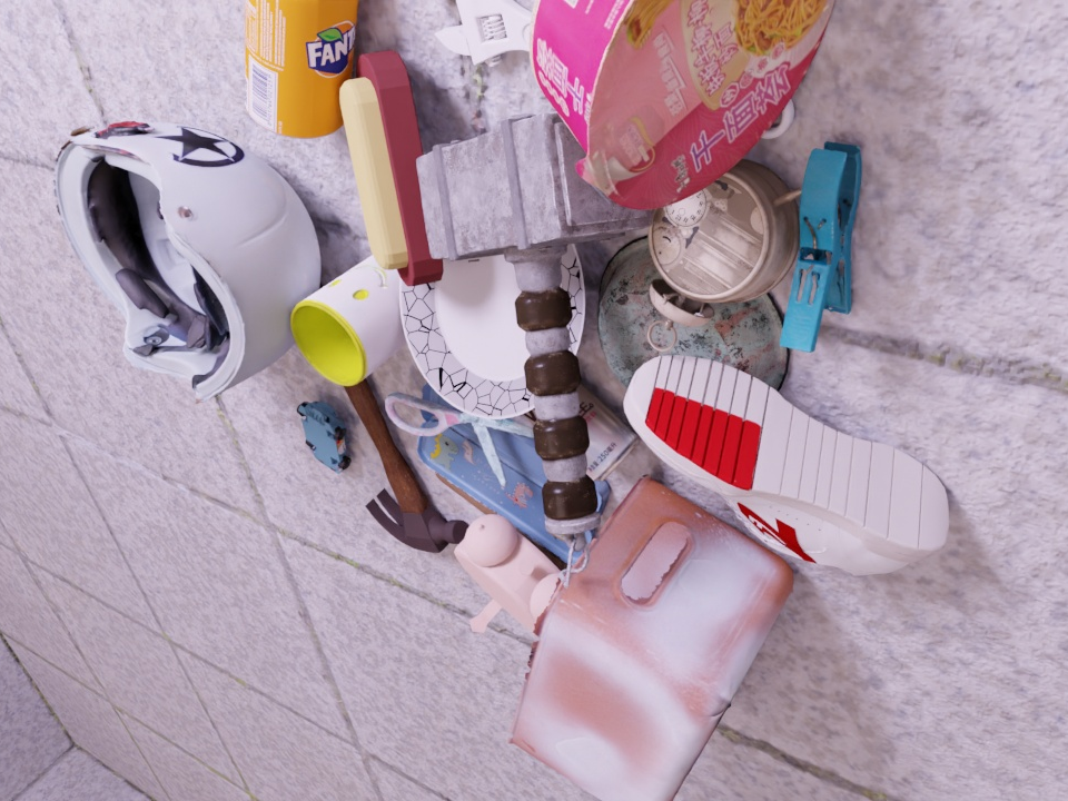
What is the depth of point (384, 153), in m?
0.75
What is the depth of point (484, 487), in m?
0.97
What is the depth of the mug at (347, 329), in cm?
88.4
